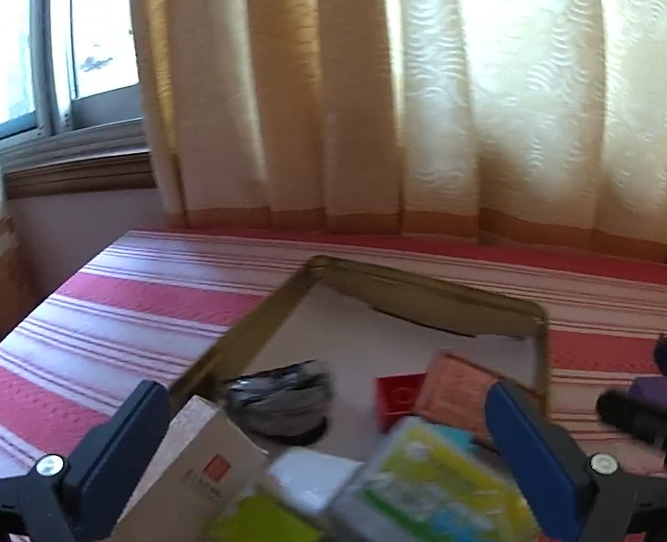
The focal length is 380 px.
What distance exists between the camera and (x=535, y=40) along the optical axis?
314 mm

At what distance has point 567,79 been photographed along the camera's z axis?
0.316 meters

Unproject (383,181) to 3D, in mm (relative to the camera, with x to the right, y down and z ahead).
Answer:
(58, -103, 428)

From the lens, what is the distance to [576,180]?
375 millimetres

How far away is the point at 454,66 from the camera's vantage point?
331 millimetres

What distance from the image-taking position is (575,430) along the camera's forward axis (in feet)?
0.687

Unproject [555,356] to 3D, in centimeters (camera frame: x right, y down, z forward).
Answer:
(18.8, 7.2, 27.7)

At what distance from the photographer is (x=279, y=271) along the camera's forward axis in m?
0.400

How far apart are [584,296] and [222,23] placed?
492mm

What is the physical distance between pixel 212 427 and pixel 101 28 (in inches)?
30.56

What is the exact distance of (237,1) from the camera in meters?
0.321

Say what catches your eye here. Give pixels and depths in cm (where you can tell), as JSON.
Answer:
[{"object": "striped bedspread", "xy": [101, 341], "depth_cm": 29.6}, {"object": "tin tray", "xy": [540, 341], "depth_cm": 23.9}, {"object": "small block", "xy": [655, 391]}, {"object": "curtains", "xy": [400, 67], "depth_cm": 35.6}]

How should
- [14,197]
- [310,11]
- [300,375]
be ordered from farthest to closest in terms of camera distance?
[14,197]
[310,11]
[300,375]

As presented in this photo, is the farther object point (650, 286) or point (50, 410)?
point (650, 286)

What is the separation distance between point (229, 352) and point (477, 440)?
162mm

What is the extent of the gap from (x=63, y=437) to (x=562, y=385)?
37.5cm

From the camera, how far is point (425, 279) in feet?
0.961

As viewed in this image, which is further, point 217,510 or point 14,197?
point 14,197
